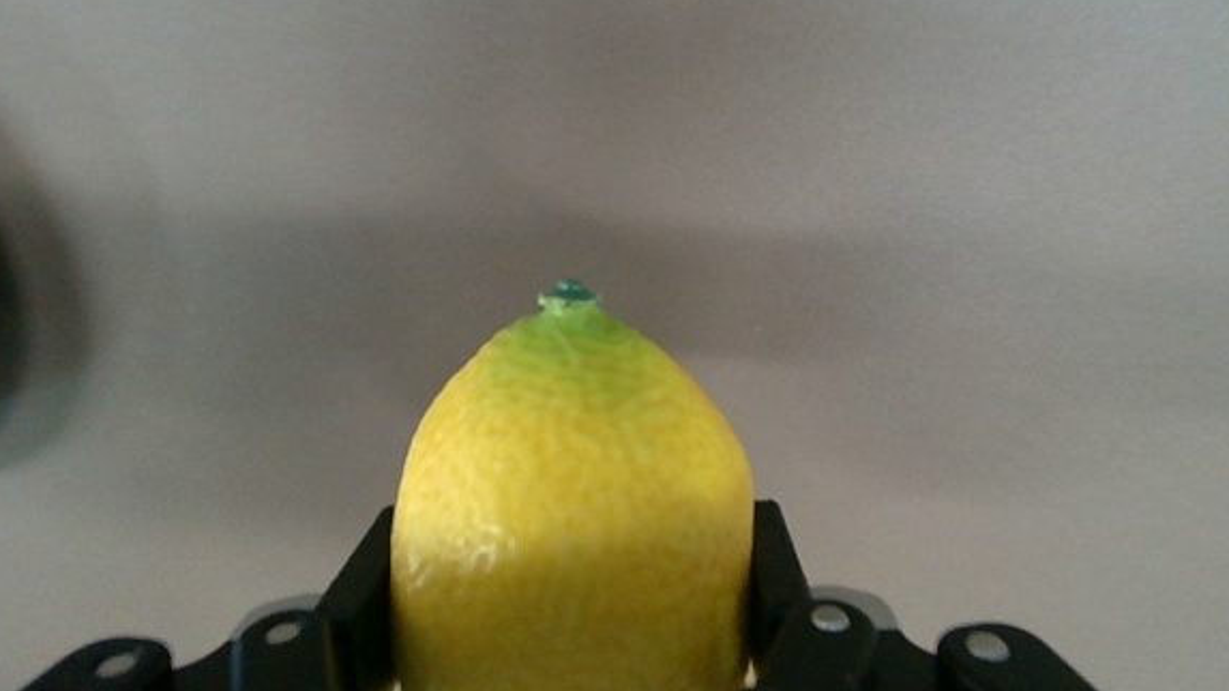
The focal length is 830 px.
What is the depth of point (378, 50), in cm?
20.6
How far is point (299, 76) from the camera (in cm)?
21.3
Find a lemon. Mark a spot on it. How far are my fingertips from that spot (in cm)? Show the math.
Where the fingertips would meet: at (581, 533), depth ~ 16.4 cm
Lemon: at (575, 494), depth ~ 11.1 cm
Ahead = object depth - fingertip depth = 11.1 - 16.4 = -5.3 cm
Right of the fingertips ~ 0.3 cm
Down from the fingertips ~ -2.4 cm
Distance = sqrt(ahead**2 + right**2 + down**2) = sqrt((-5.3)**2 + 0.3**2 + (-2.4)**2) = 5.8 cm
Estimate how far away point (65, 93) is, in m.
0.226
